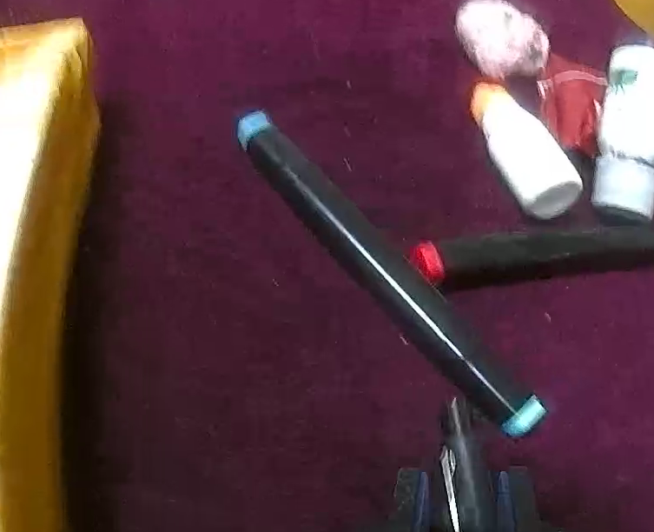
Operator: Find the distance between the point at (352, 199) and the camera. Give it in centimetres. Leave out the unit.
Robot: 19.5
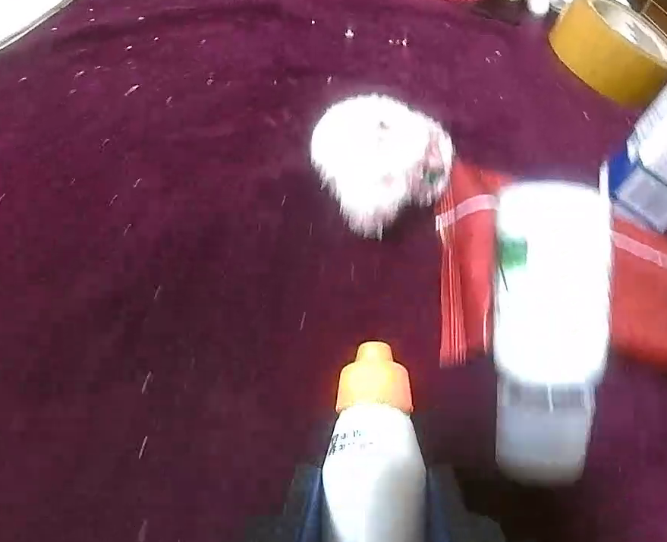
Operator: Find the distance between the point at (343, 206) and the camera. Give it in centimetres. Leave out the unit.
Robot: 16.5
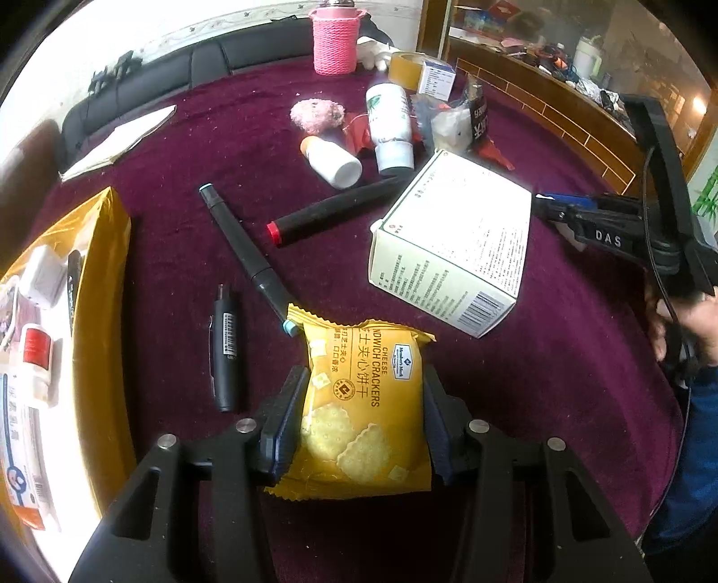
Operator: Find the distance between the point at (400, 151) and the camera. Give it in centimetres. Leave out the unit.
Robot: 18.2
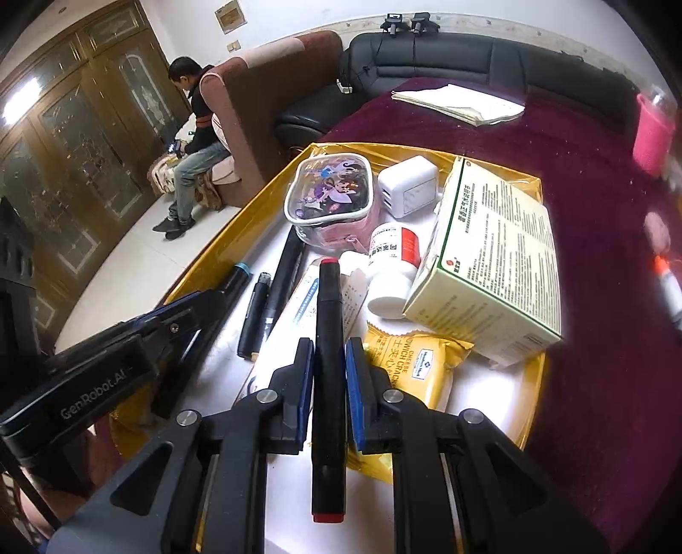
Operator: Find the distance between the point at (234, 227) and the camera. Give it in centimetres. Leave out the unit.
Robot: 19.4
